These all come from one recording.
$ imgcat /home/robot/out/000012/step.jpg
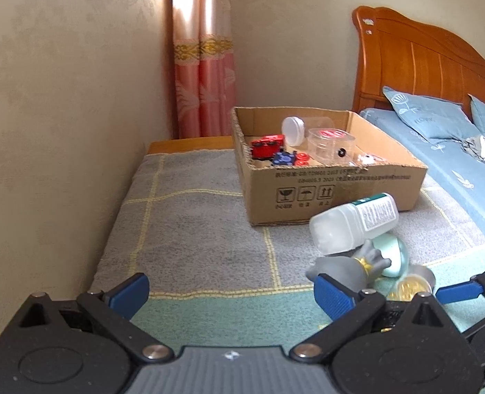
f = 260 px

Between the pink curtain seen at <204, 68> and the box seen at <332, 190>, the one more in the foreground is the box.
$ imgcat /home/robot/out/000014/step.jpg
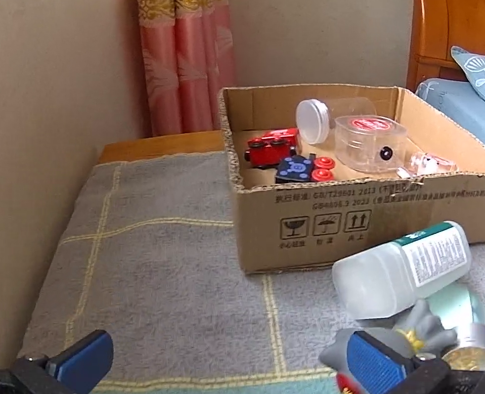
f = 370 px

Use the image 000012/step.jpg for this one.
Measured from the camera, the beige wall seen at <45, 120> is 17.3 cm away.
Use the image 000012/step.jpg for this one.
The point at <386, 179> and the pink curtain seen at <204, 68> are 58.8 cm apart.
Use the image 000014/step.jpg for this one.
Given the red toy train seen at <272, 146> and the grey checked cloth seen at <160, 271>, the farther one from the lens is the red toy train.
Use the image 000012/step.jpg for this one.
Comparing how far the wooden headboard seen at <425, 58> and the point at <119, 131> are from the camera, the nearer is the point at <119, 131>.
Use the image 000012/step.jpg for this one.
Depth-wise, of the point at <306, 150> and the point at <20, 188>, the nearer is the point at <20, 188>.
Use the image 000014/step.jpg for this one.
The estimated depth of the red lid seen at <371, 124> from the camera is 37.8 cm.
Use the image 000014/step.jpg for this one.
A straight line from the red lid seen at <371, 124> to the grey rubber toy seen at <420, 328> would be 25.1 cm long.
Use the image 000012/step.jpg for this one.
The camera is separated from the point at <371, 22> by 103.6 cm.
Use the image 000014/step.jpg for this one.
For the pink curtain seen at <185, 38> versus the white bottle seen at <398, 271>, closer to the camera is the white bottle.
